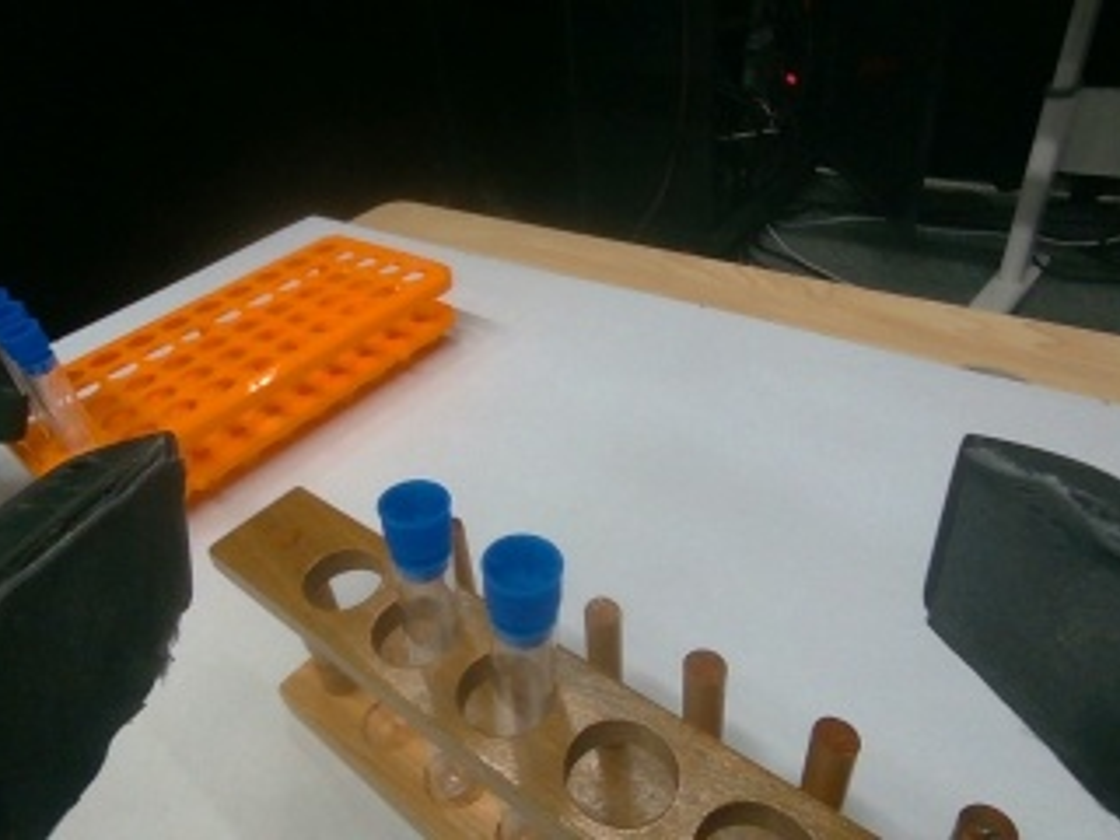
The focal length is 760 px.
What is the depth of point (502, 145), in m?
1.674
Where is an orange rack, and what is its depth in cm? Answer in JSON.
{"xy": [250, 362], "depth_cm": 39.9}
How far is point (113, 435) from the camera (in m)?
0.360
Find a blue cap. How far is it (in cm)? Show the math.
Pixel: (523, 558)
Opposite edges: (523, 537), (523, 645)
Size in the image = 645 - 537 = 108 px
Actual size ~ 2.1 cm
Depth = focal length * actual size / size in the image = 760 * 2.1 / 108 = 14.8 cm
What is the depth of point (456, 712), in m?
0.170
